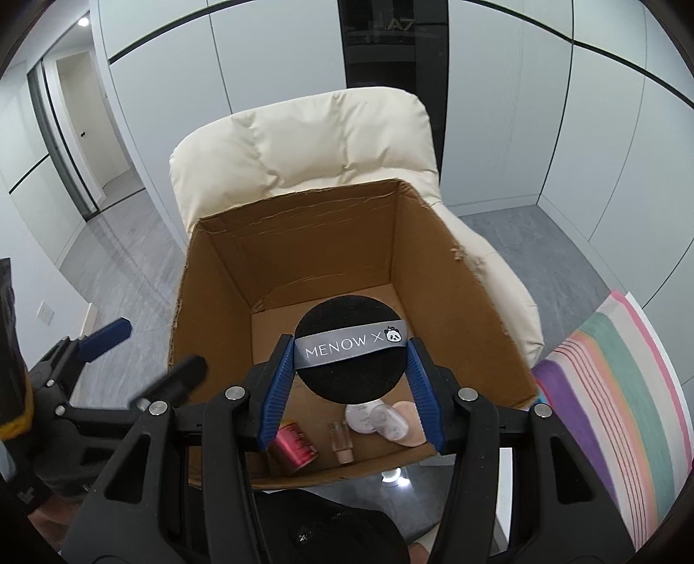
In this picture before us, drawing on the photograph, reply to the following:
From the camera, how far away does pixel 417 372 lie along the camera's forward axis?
0.091 meters

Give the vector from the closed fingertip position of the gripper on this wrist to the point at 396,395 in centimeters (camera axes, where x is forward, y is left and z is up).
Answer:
(22.3, -6.9, -14.1)

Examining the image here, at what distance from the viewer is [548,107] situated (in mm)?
815

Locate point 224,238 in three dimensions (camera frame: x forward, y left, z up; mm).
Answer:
(332, 166, 46)

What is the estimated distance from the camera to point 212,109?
2.120 feet

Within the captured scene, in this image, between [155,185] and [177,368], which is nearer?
[177,368]

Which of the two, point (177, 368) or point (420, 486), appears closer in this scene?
point (177, 368)

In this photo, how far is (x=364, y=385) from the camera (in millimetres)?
104

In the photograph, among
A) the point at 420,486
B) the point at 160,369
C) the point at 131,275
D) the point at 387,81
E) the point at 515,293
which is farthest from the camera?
the point at 131,275

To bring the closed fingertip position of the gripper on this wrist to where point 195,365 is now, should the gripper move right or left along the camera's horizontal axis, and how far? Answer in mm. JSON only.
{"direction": "left", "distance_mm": 83}

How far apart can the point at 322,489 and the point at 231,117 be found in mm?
922

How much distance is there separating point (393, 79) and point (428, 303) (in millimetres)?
775

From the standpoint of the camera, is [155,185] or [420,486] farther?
[155,185]

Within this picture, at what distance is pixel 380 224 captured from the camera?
1.251ft

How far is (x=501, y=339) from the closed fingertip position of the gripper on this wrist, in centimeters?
14.1

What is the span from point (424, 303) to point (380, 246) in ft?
0.390

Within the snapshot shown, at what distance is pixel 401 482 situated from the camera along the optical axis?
55.9 centimetres

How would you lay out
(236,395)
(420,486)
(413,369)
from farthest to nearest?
(420,486) > (413,369) > (236,395)

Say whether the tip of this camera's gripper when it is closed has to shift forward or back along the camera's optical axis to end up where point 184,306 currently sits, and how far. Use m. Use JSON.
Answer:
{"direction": "forward", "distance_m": 0.097}

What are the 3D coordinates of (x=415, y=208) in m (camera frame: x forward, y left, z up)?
(0.308, -0.082, 0.078)

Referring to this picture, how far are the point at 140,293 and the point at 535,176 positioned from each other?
2224mm

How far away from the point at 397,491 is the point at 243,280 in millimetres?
675

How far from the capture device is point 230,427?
0.186ft

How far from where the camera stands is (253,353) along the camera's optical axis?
406mm

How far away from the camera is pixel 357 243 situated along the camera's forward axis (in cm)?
40.3

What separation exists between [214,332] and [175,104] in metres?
0.779

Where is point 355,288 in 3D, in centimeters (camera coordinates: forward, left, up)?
(47.6, -1.5, -2.7)
